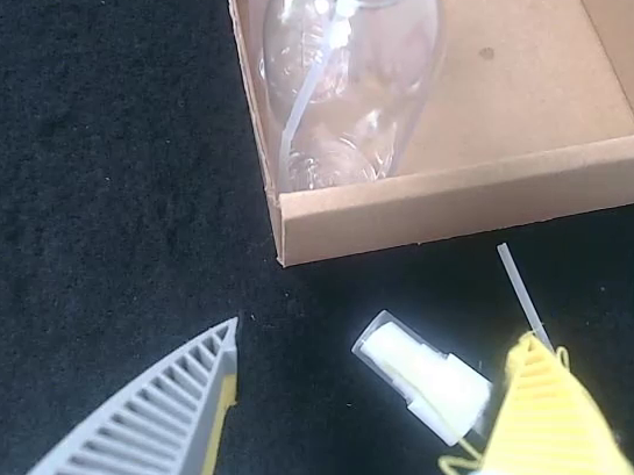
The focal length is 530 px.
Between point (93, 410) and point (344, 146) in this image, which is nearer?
point (93, 410)

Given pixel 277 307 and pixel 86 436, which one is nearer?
pixel 86 436

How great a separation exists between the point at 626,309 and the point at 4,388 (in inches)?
8.52

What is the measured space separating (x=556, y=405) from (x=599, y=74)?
177 mm

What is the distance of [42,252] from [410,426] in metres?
0.141

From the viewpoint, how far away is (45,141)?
20.0 centimetres

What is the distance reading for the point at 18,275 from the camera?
0.600ft

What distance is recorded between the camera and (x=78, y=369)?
0.573 ft

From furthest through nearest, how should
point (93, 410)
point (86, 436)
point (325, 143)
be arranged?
point (325, 143)
point (93, 410)
point (86, 436)

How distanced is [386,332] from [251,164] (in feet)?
0.266

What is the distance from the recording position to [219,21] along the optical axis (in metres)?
0.224

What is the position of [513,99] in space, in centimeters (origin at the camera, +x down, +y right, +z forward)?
(-5.7, 8.1, 22.2)

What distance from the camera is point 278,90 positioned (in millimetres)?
215

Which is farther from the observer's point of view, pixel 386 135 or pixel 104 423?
pixel 386 135

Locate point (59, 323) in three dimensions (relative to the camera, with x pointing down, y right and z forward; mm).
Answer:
(30, -88, 179)

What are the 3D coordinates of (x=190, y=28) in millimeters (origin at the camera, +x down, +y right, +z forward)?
(-88, -53, 221)

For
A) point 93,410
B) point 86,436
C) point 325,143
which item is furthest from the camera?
point 325,143

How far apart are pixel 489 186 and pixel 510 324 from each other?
6.2cm

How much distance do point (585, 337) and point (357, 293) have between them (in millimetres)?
81

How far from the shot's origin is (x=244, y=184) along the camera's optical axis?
201 mm

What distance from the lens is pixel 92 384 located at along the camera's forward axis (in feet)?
0.569

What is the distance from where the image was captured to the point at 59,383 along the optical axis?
0.173m

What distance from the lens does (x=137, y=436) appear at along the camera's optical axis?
87 millimetres
